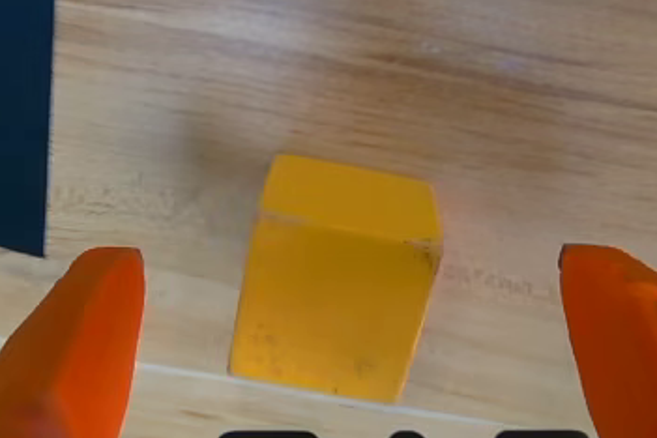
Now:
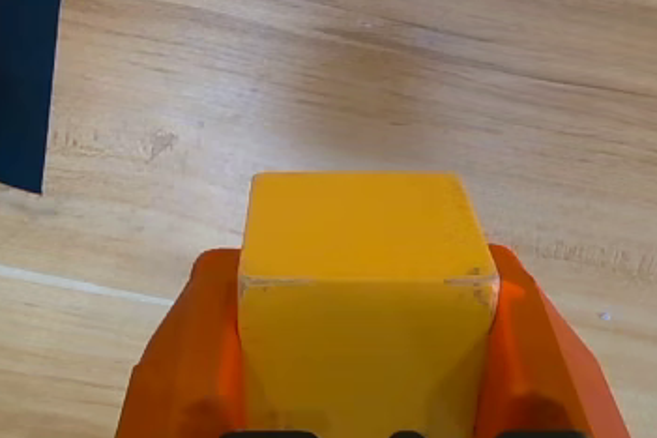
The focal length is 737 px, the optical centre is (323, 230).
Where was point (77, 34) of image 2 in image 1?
[78, 71]
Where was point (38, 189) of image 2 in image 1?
[40, 252]
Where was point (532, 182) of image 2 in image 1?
[633, 231]
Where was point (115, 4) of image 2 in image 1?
[121, 34]
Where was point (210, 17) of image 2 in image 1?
[239, 46]
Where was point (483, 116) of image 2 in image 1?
[576, 156]
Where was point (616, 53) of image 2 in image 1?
out of view
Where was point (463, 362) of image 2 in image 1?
out of view
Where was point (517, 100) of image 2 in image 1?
[618, 135]
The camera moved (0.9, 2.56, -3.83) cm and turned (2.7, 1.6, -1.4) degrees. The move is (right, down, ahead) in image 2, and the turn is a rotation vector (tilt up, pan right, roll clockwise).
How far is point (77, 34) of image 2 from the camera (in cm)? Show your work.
Match in image 1: (78, 71)
Lens distortion: small
Without the rotation = (78, 71) rotated by (-2.7, -1.6, 1.4) degrees = (61, 99)
Shift in y = 99 - 34 = 65 px
Pixels from centre = 99 - 230 = -131 px
Depth = (focal length * move down - pixels from centre * move ahead) / shift = (737 * 2.56 - (-131) * (-3.83)) / 65 = (1886.72 - 501.73) / 65 = 1384.99 / 65 = 21.3 cm
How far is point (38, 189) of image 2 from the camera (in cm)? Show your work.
Match in image 1: (40, 252)
Lens distortion: small
Without the rotation = (40, 252) rotated by (-2.7, -1.6, 1.4) degrees = (15, 280)
Shift in y = 280 - 189 = 91 px
Pixels from centre = 280 - 230 = 50 px
Depth = (focal length * move down - pixels from centre * move ahead) / shift = (737 * 2.56 - 50 * (-3.83)) / 91 = (1886.72 - (-191.5)) / 91 = 2078.22 / 91 = 22.8 cm
